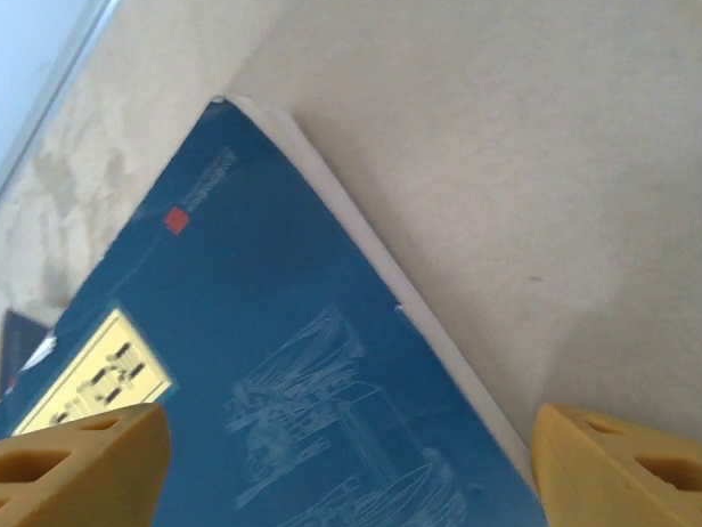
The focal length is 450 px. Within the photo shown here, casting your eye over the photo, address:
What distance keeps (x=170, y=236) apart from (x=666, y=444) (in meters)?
0.118

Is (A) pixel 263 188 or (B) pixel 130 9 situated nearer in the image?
(A) pixel 263 188

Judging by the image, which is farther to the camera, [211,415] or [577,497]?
[211,415]

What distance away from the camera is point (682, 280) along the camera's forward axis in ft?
0.261

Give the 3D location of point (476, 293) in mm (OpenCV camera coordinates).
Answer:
(29, 7, 101)

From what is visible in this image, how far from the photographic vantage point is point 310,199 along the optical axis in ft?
0.347

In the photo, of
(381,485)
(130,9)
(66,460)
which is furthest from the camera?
(130,9)

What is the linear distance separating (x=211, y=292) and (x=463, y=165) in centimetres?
7.2

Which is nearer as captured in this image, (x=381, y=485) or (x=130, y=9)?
(x=381, y=485)

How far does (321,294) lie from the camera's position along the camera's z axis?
10.6cm

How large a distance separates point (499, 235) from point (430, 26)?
0.051m

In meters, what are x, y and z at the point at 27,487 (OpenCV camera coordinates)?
(-0.045, 0.031, 0.061)

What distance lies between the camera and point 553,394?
0.093 meters

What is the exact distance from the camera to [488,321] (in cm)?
10.0

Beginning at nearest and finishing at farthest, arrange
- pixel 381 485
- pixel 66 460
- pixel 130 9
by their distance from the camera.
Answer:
pixel 66 460 → pixel 381 485 → pixel 130 9

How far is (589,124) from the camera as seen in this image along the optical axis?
0.086 meters

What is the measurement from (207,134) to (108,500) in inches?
3.31

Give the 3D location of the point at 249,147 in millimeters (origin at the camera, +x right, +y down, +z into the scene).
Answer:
(-26, -29, 111)

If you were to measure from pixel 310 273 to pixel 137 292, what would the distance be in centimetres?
5.6

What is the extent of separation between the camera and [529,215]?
0.307 ft

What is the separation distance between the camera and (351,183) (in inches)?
4.63

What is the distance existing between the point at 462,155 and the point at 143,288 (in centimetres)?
9.3

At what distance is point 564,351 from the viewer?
91 millimetres
